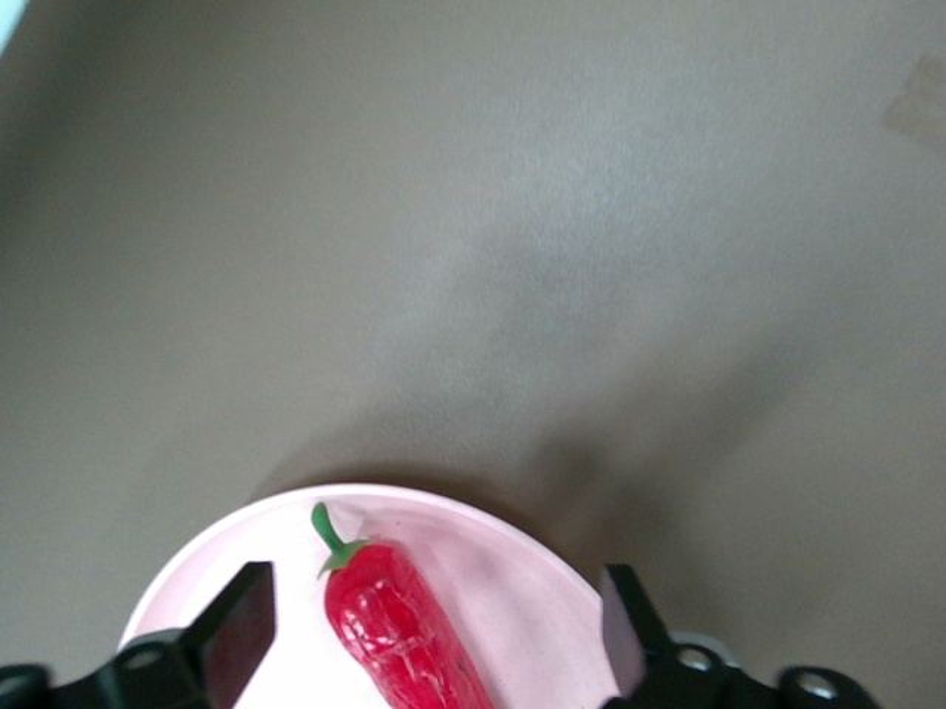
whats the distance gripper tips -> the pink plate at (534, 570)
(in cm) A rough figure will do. 4
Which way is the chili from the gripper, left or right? left
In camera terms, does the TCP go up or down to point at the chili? down
